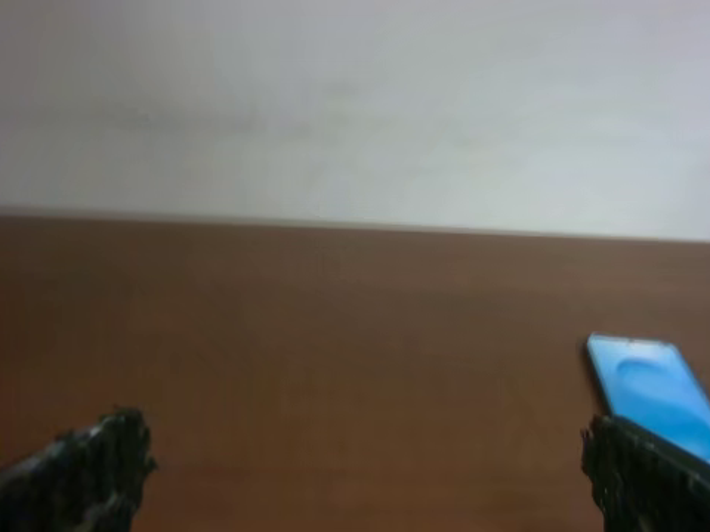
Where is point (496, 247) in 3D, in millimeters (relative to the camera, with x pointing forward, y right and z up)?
(593, 177, 23)

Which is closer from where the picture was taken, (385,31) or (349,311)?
(349,311)

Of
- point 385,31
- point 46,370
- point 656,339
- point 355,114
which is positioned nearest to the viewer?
point 46,370

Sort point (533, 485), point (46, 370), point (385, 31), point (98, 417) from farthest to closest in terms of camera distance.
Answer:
point (385, 31) > point (46, 370) > point (98, 417) > point (533, 485)

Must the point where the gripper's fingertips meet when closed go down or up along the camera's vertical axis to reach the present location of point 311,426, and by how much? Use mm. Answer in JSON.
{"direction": "down", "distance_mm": 79}

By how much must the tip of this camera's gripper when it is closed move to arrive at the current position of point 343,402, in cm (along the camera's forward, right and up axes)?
(26.3, -1.1, -6.8)

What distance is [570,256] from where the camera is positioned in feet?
1.887

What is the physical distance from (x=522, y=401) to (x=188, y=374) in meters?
0.261

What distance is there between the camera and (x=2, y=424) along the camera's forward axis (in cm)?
33.9

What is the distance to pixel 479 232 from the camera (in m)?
0.633

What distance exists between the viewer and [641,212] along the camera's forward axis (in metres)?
0.605

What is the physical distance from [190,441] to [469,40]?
48.1 centimetres

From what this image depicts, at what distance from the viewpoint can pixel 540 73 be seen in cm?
53.5

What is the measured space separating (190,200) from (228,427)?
1.273 ft

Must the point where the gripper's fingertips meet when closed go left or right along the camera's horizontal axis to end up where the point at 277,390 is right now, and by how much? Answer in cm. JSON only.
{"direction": "left", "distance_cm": 6.2}

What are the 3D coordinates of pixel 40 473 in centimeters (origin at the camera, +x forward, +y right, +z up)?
(6.9, -4.4, -2.9)

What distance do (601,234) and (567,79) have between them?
0.691 ft

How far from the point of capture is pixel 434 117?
22.40 inches

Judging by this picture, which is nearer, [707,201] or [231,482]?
[231,482]

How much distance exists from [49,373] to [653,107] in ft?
2.186

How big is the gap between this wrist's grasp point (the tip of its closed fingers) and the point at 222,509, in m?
0.230

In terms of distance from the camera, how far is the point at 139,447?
9.6 cm

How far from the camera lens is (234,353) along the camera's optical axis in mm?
407

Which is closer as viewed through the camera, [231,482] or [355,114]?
[231,482]

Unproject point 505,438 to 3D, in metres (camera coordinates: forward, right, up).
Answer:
(0.328, 0.105, -0.120)

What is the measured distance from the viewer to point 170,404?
1.166 ft

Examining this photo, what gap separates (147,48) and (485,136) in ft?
1.333
